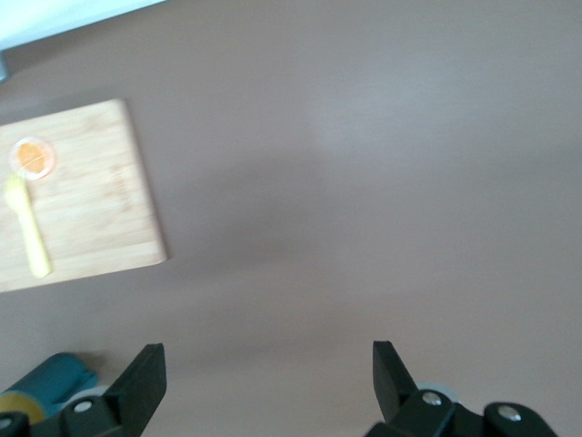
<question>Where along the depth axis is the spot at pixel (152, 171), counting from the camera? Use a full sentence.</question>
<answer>The distance from the camera to the spot at pixel (152, 171) is 51.3cm.</answer>
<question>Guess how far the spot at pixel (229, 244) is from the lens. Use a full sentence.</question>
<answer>The estimated depth of the spot at pixel (229, 244) from the camera is 52.8cm.</answer>
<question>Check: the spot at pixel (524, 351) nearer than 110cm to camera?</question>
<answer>Yes</answer>
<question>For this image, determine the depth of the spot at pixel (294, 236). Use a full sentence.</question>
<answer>The distance between the lens and the spot at pixel (294, 236) is 51.7cm.</answer>
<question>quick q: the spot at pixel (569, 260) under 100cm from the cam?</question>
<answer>Yes</answer>
